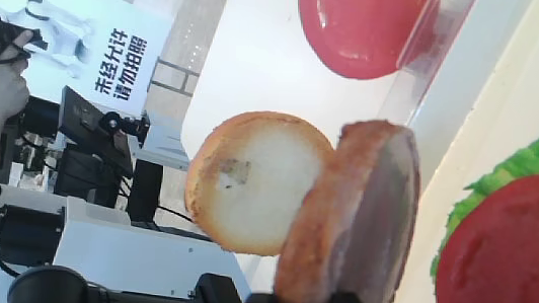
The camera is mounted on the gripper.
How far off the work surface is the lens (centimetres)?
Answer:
18.6 cm.
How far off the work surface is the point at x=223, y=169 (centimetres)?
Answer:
8.6 cm.
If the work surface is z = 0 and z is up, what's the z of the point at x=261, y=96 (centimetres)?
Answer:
0.0 cm.
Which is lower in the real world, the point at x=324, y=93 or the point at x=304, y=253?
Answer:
The point at x=324, y=93.
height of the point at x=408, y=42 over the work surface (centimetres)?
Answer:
2.9 cm.
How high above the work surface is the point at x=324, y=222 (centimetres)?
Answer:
12.4 cm.
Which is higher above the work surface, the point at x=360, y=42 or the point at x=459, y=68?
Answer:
The point at x=360, y=42.
